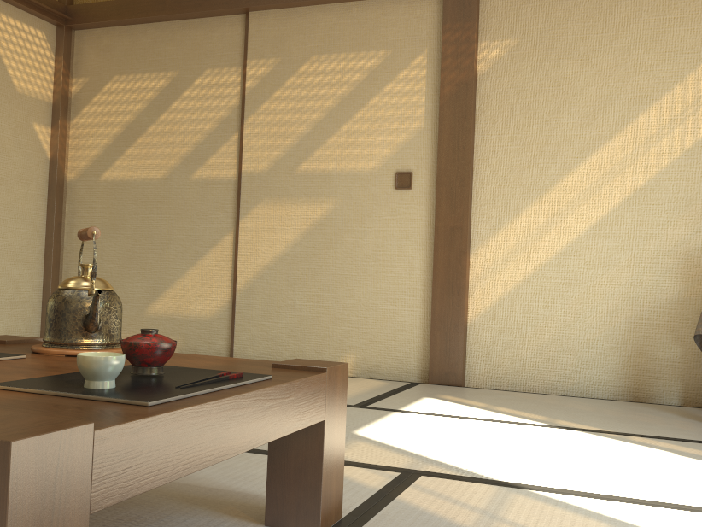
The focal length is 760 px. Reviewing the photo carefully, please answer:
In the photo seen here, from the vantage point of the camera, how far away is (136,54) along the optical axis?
16.7 ft

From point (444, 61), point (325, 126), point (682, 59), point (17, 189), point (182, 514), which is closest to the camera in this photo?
point (182, 514)

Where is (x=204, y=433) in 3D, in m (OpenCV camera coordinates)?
(-0.22, 0.26, 1.14)

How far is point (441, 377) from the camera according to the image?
4.17 m

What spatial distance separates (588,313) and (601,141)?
91 centimetres

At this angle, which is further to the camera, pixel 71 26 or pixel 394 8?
pixel 71 26

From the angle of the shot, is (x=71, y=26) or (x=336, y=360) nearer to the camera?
(x=336, y=360)

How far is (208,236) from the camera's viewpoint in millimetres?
4838

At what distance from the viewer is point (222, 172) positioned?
4.82 m

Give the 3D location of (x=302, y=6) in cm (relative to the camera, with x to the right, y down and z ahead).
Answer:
(-30, -158, 464)

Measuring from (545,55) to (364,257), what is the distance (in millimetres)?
1499

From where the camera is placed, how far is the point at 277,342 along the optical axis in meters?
4.61

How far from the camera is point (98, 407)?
1052mm

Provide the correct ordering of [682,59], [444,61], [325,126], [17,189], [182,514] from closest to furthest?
[182,514] < [682,59] < [444,61] < [325,126] < [17,189]

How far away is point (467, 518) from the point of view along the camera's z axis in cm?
174

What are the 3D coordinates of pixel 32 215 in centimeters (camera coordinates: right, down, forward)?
(-213, -32, 504)

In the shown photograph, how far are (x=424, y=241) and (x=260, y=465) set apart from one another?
2.37 meters

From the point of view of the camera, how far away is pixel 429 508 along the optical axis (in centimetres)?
181

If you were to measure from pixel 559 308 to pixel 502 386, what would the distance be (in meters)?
0.52

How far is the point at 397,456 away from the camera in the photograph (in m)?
2.35

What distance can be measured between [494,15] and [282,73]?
1322mm

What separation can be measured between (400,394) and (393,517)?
200 cm

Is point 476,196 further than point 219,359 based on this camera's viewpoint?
Yes
